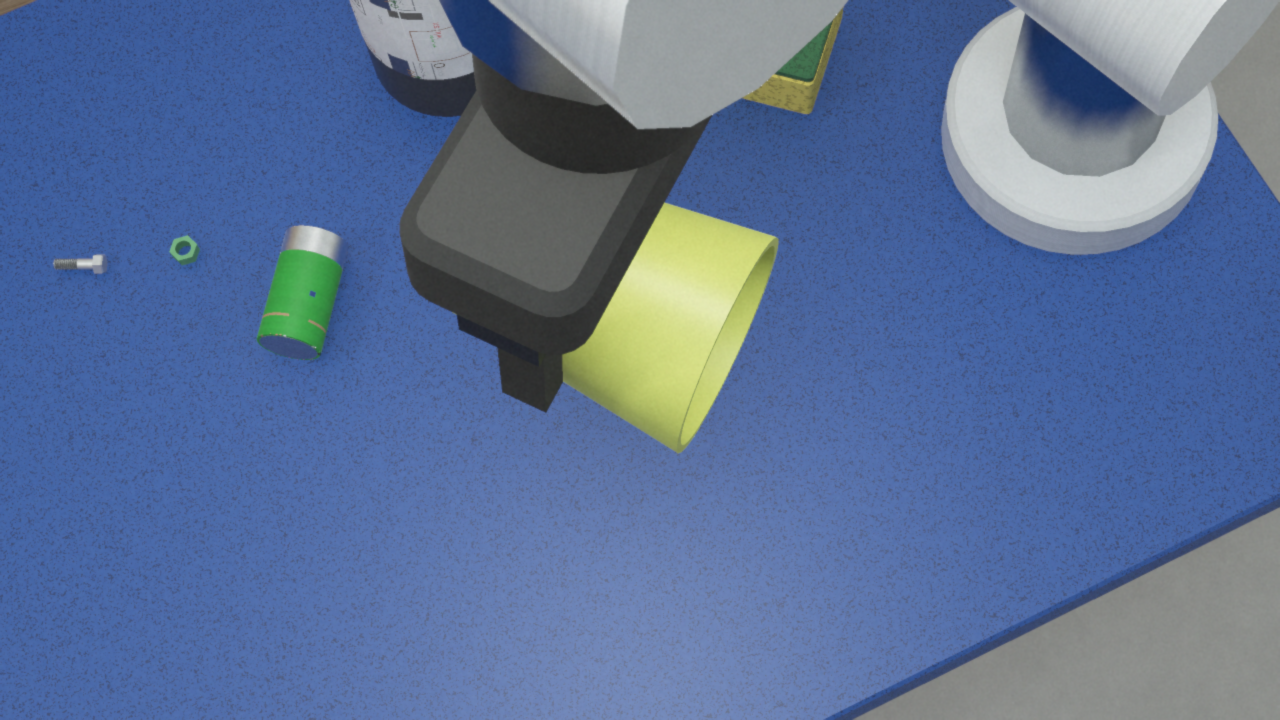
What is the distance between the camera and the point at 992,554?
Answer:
Estimated at 0.922 m.
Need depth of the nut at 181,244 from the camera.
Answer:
It's about 1.003 m away.
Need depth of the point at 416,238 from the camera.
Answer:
Looks like 0.483 m.
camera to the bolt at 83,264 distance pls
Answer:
The camera is 0.997 m from the bolt at 83,264.
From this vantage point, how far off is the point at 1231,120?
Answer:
Somewhere near 1.681 m.
